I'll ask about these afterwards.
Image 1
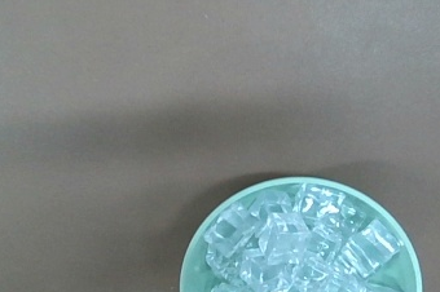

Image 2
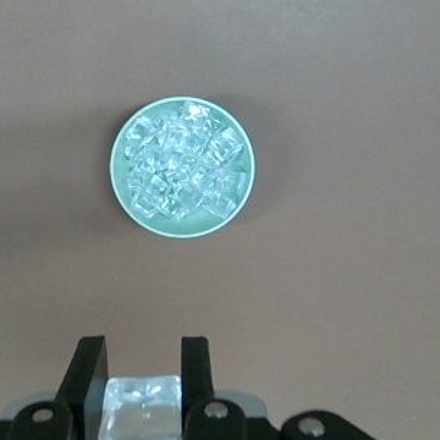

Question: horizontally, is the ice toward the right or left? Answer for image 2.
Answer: Left

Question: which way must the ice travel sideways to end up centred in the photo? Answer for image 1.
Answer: Left

